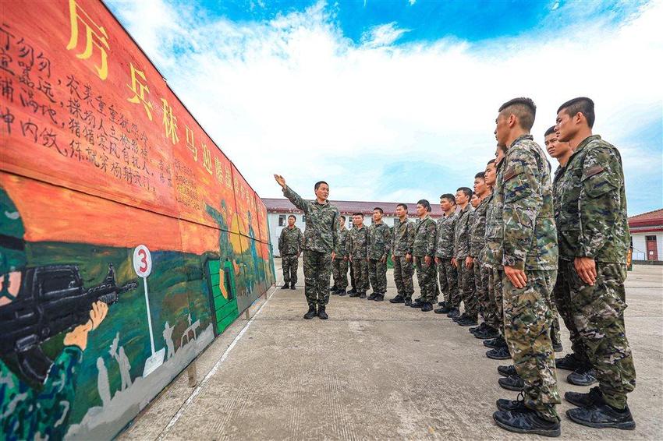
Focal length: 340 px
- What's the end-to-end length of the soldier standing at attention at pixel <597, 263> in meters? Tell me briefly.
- Estimated 1.97 meters.
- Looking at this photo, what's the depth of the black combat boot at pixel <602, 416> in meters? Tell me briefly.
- About 1.88 meters.
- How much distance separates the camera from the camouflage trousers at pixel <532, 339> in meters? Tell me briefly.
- Close to 1.84 meters.
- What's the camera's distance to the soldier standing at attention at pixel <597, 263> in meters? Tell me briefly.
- The soldier standing at attention at pixel <597, 263> sits about 2.05 meters away.
